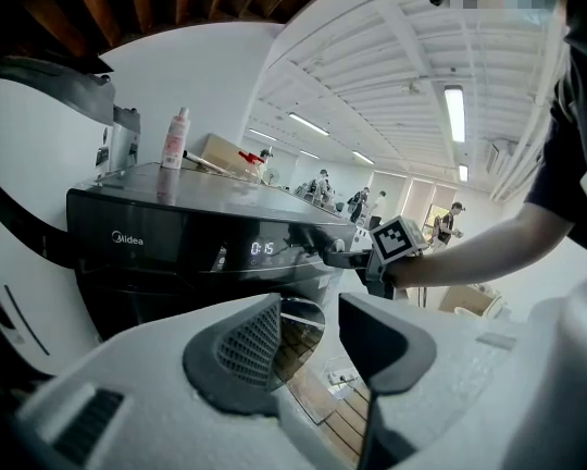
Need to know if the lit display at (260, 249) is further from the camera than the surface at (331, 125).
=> no
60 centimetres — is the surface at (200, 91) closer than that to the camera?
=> no
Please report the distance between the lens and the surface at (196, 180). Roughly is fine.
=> 43 centimetres
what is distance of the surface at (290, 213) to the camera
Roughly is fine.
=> 35 centimetres
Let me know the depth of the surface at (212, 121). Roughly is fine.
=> 123 centimetres
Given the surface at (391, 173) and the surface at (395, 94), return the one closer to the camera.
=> the surface at (395, 94)
